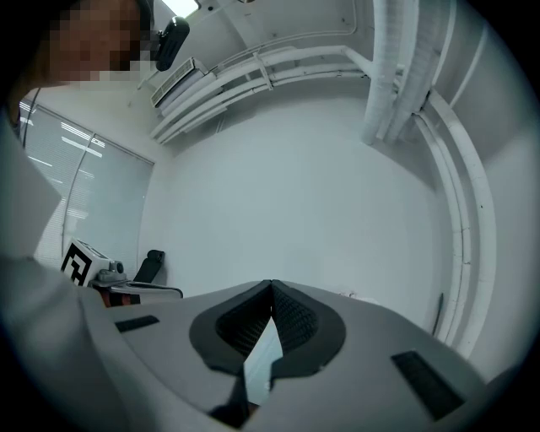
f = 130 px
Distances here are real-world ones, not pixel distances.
Q1. Please give distance of the point at x=194, y=251 from the point at x=267, y=172. Roughly is fine. Say it as you would aloud.
A1. one hundred eight centimetres

Q2. Say the depth of the point at x=204, y=266. Roughly is fine. Say it as you would aloud.
A2. one hundred ten centimetres

Q3. Are the camera and the point at x=267, y=172 less than 54 centimetres apart?
A3. no

Q4. Farther one, the point at x=194, y=251 or the point at x=230, y=105?
A4. the point at x=230, y=105

Q5. Does the point at x=238, y=276 appear closer to the camera than the point at x=343, y=246 in this picture?
A5. no

Q6. Between the point at x=230, y=105 and the point at x=343, y=246, what's the distance? Roughly is fine. Say it as you would aloud.
A6. two hundred thirty-six centimetres

